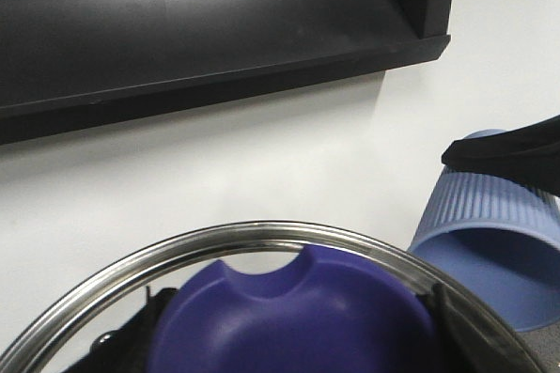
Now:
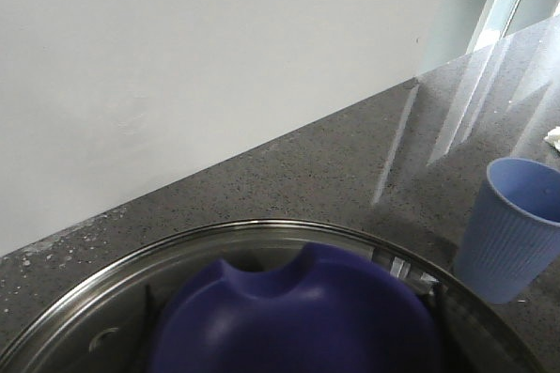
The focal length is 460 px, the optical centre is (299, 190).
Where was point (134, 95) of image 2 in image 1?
hidden
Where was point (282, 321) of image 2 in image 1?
moved
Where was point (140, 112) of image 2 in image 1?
hidden
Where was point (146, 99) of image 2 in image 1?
hidden
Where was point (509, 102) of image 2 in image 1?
out of view
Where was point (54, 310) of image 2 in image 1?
moved
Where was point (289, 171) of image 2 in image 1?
hidden
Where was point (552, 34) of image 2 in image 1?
out of view
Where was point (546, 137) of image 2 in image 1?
out of view
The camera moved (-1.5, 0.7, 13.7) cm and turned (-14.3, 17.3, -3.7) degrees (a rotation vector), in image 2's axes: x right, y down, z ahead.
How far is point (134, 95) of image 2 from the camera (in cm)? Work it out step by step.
Same point in image 1: hidden, so can't triangulate
Estimated depth ≈ 37.0 cm
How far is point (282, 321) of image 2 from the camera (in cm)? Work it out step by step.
Same point in image 1: it moved, so can't triangulate
Estimated depth ≈ 9.5 cm
